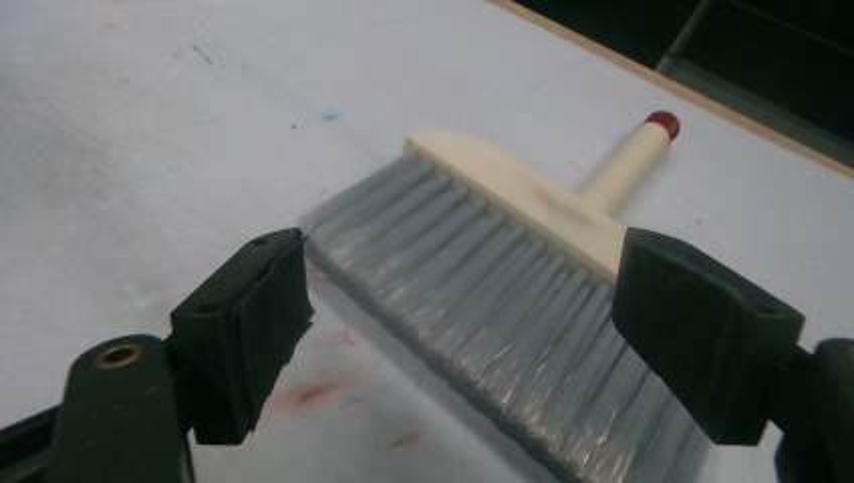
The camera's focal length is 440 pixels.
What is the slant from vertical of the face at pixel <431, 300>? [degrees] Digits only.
83

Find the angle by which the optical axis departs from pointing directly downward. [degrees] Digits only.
44

